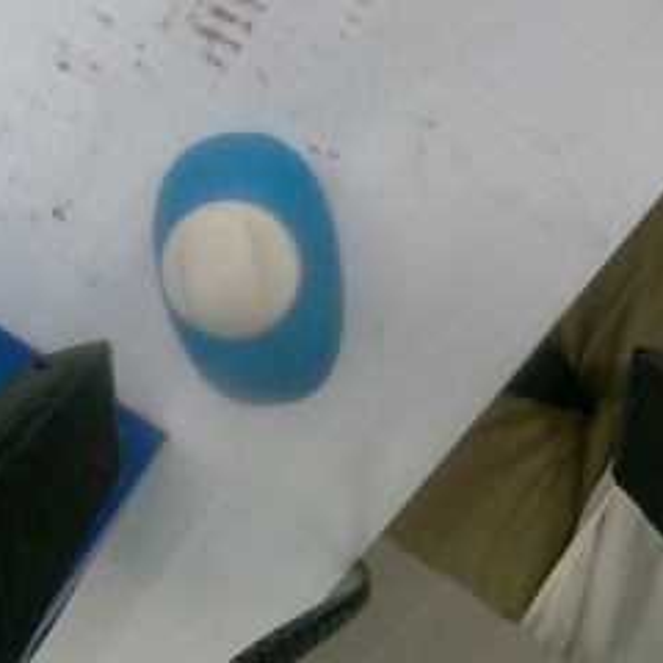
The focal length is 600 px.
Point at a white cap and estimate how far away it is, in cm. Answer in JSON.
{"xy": [230, 272], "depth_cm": 13.0}
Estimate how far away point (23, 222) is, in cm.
32.1
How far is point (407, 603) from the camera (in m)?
1.125
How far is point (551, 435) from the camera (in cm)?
48.2
